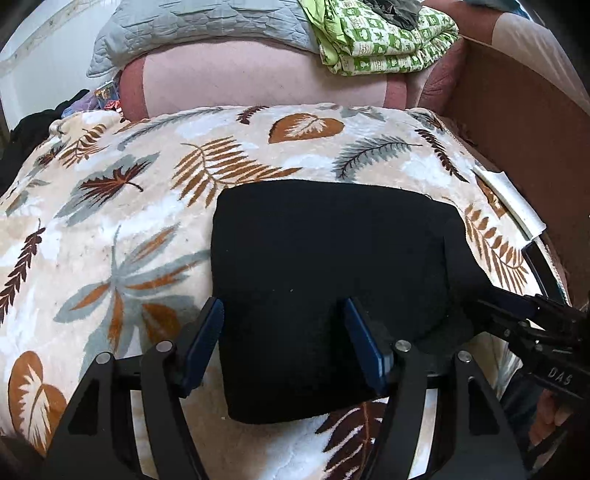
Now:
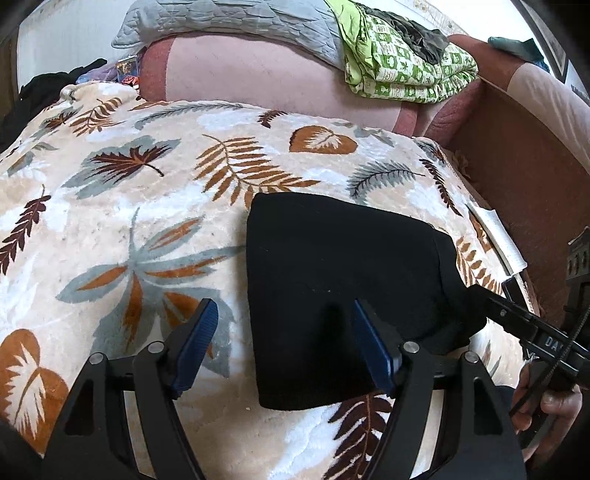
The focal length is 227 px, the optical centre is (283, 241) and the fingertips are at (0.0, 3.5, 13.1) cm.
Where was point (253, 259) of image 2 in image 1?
[217, 260]
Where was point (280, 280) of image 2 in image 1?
[244, 278]
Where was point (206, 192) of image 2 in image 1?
[182, 199]
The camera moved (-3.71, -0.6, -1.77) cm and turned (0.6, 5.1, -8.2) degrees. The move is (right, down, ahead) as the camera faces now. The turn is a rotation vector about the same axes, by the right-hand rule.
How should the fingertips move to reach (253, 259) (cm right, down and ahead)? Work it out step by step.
In image 1: (217, 260)
Lens distortion: small
With the camera's turn undone = (217, 260) rotated by (-0.6, -5.1, 8.2) degrees = (192, 252)
Parallax in x = 192 - 253 = -61 px
Pixels from centre = 192 - 283 = -91 px
Depth = (focal length * move right - pixels from centre * move ahead) / parallax = (227 * (-3.71) - (-91) * (-1.77)) / (-61) = (-842.17 - 161.07) / (-61) = -1003.24 / (-61) = 16.4 cm
Right of the camera = (x - centre x) * depth / focal length = (253 - 283) * 16.4 / 227 = -2.2 cm
Down from the camera = (y - centre y) * depth / focal length = (259 - 241) * 16.4 / 227 = 1.3 cm
From the fingertips = (right, down, depth) - fingertips = (-2.2, 1.3, 16.4) - (0.0, 3.5, 13.1) = (-2.2, -2.2, 3.3) cm
If I closed now, would that point be between the fingertips? no
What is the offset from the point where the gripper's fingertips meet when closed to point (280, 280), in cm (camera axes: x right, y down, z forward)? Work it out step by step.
In image 1: (244, 278)
Lens distortion: small
With the camera's turn undone = (244, 278) rotated by (-0.6, -5.1, 8.2) degrees = (218, 274)
Parallax in x = 218 - 280 = -62 px
Pixels from centre = 218 - 283 = -65 px
Depth = (focal length * move right - pixels from centre * move ahead) / parallax = (227 * (-3.71) - (-65) * (-1.77)) / (-62) = (-842.17 - 115.05) / (-62) = -957.22 / (-62) = 15.4 cm
Right of the camera = (x - centre x) * depth / focal length = (280 - 283) * 15.4 / 227 = -0.2 cm
Down from the camera = (y - centre y) * depth / focal length = (280 - 241) * 15.4 / 227 = 2.6 cm
From the fingertips = (right, down, depth) - fingertips = (-0.2, 2.6, 15.4) - (0.0, 3.5, 13.1) = (-0.2, -0.9, 2.3) cm
If I closed now, would that point be between the fingertips? no
